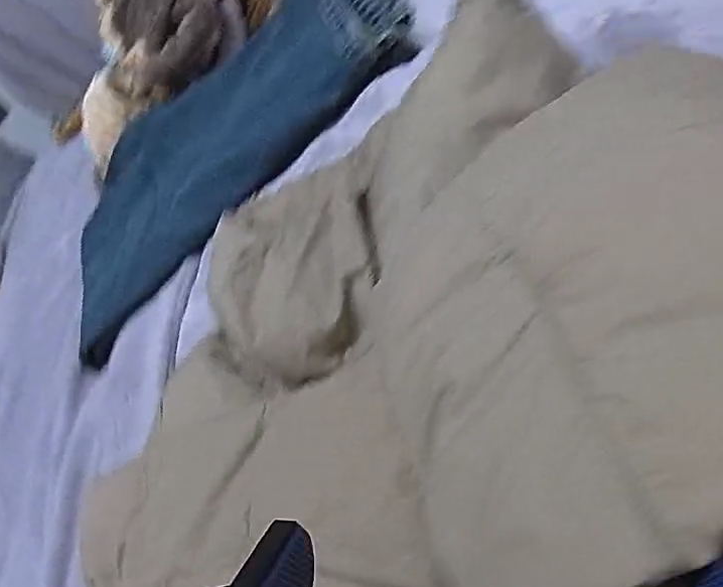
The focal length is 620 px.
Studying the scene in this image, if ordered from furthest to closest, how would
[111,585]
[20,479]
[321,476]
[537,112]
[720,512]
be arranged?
[20,479] → [111,585] → [321,476] → [537,112] → [720,512]

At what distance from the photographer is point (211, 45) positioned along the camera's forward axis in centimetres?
65.6

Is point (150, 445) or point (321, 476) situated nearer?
point (321, 476)

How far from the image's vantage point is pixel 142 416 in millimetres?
444

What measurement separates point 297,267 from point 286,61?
30.5 centimetres

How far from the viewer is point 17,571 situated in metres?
0.52

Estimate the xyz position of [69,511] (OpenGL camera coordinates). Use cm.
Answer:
(-25.6, -17.1, -46.0)

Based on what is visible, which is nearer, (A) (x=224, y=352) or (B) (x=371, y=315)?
(B) (x=371, y=315)

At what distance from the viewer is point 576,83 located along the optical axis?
0.20m

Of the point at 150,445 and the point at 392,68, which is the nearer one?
the point at 150,445

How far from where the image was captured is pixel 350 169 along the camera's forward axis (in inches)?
11.13

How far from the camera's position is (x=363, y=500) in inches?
8.29

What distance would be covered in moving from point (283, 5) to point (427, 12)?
0.554 feet

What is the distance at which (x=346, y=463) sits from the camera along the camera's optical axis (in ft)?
0.74

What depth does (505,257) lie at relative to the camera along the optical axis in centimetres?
16.6

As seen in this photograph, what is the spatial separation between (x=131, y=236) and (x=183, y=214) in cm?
9.6

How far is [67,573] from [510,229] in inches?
17.76

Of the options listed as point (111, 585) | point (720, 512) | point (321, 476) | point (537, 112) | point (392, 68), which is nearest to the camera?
point (720, 512)

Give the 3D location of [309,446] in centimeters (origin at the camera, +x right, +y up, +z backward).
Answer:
(-2.2, -6.1, -24.3)

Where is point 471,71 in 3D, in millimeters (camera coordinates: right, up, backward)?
(36, 80, -209)

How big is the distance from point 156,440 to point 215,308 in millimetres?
99

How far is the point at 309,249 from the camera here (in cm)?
27.3

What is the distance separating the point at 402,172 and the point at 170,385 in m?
0.21
